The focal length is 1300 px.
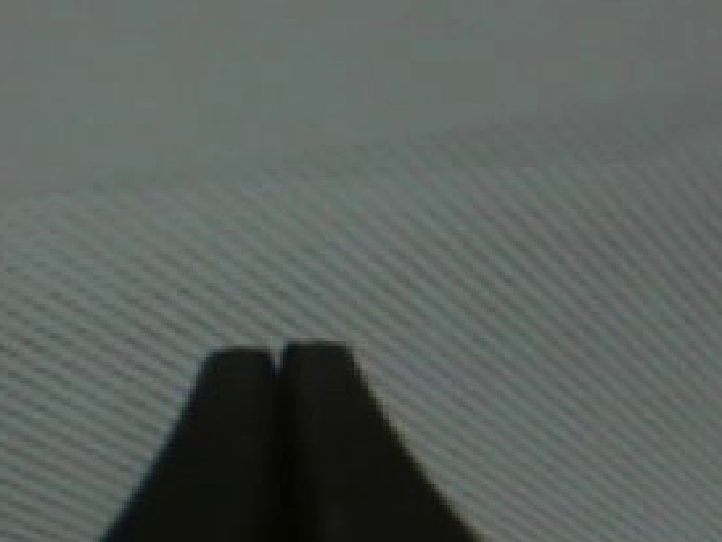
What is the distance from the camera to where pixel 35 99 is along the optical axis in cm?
13.5

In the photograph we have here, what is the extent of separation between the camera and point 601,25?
0.505 feet

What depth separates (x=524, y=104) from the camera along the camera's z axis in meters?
0.158

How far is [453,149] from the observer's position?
0.520 ft

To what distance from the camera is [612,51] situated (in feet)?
0.515

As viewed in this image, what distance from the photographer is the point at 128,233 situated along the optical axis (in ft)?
0.491

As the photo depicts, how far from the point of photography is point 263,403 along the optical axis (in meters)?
0.107

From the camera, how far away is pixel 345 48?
144 mm

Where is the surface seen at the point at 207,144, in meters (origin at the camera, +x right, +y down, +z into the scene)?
(-0.017, -0.014, 0.146)

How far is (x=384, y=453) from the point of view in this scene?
99 millimetres
